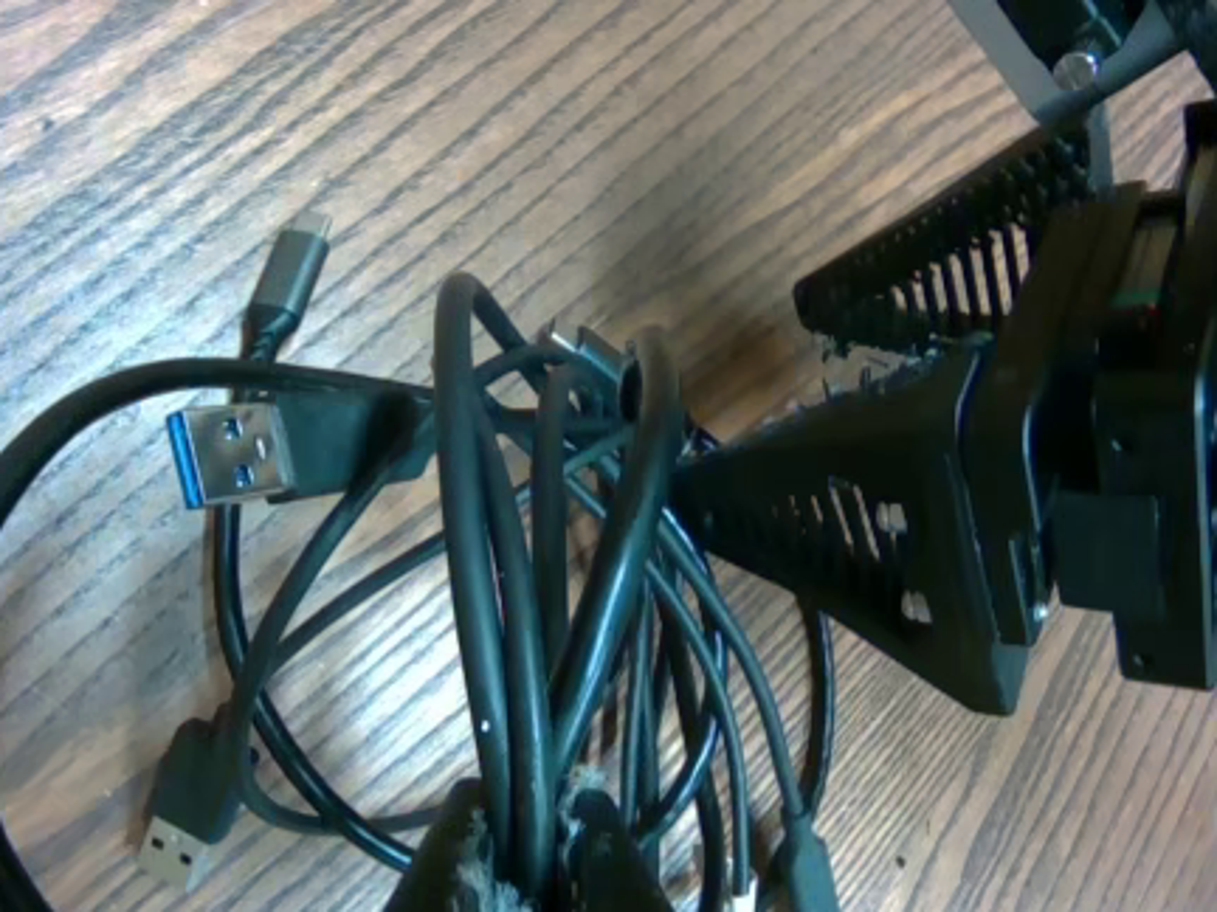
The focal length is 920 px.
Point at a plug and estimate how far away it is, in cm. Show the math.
Position in the image: (192, 812)
Endpoints: (172, 889), (217, 714)
Size in pixels = √((217 - 172)² + (889 - 714)²) = 181 px
Physical size ≈ 3.4 cm
Depth = focal length × physical size / size in pixels = 920 × 3.4 / 181 = 17.3 cm
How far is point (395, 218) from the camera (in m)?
0.212
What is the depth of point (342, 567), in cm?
19.6
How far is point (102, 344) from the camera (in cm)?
18.2
